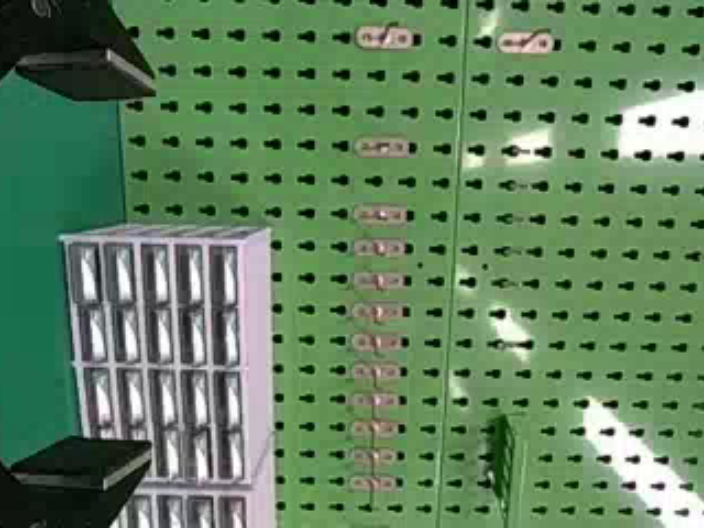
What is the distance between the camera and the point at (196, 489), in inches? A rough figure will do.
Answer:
25
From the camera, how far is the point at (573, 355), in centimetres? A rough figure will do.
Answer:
74
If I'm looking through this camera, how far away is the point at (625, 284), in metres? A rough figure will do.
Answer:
0.72
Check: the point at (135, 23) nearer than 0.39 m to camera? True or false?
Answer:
False.
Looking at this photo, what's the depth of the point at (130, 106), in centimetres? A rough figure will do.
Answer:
71
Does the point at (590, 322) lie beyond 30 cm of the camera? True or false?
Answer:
True.
